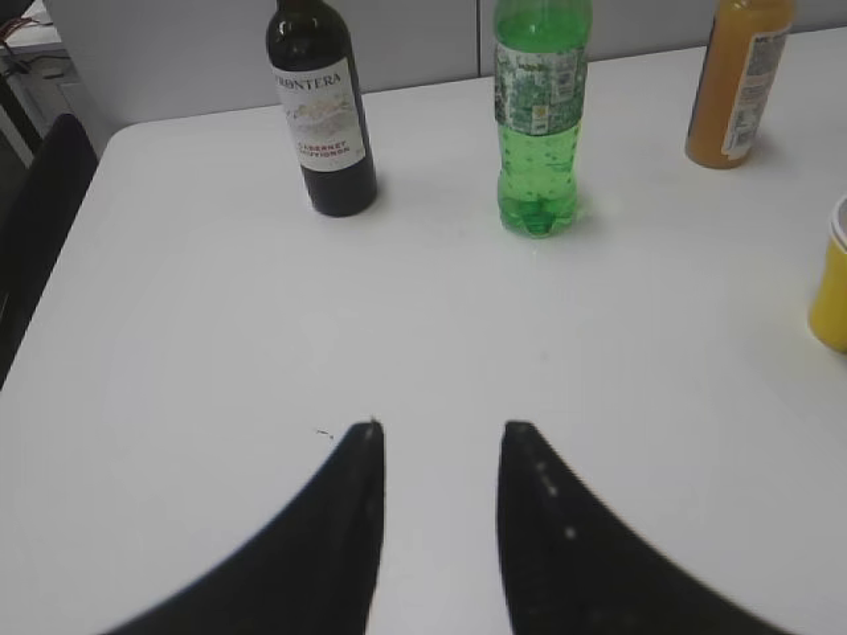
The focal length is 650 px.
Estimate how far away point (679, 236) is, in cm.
51.4
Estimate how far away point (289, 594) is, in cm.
6.7
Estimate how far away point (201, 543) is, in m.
0.365
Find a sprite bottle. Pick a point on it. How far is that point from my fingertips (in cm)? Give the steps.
Where the fingertips would meet: pixel (439, 474), depth ≈ 12.0 cm
Sprite bottle: pixel (543, 33), depth ≈ 40.5 cm
Ahead = object depth − fingertip depth = 40.5 − 12.0 = 28.5 cm
Right of the fingertips ≈ 6.9 cm
Down from the fingertips ≈ -19.7 cm
Straight-line distance = √(ahead² + right² + down²) = √(28.5² + 6.9² + (-19.7)²) = 35.3 cm
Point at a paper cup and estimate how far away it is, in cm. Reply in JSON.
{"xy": [827, 318], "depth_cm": 41.7}
